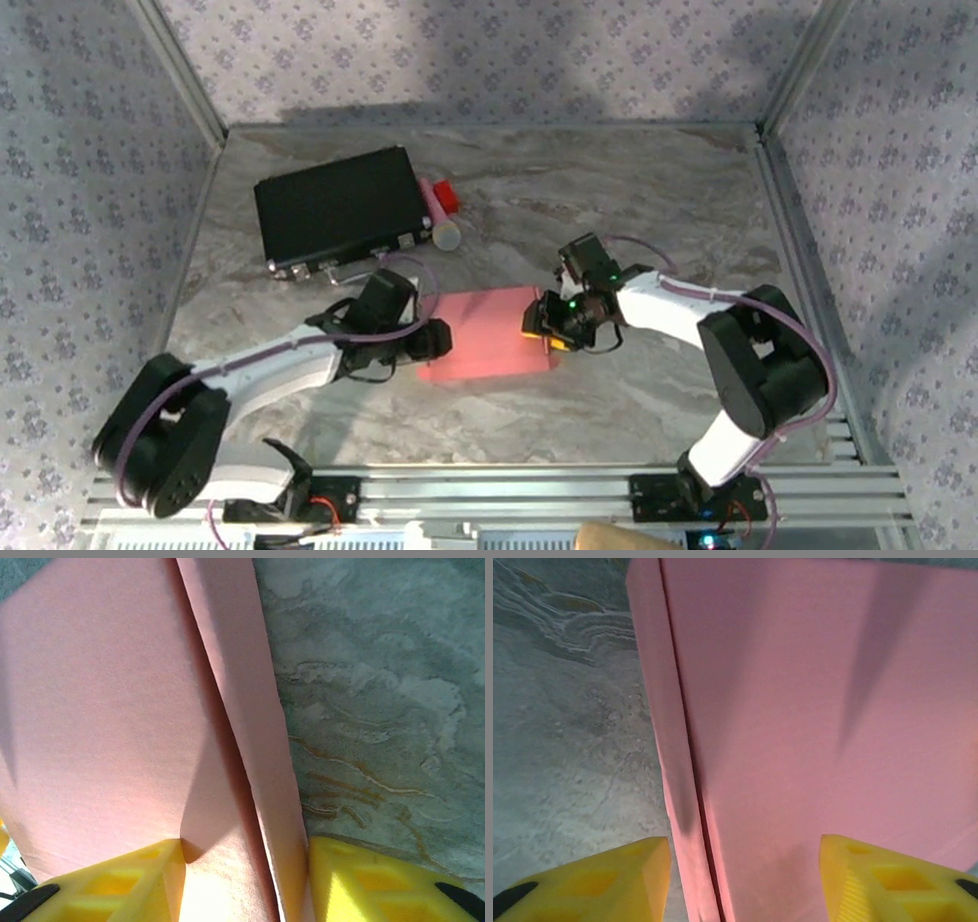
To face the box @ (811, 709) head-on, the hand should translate 3 centimeters right and 3 centimeters up.
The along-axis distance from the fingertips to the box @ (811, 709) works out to 6 centimeters.
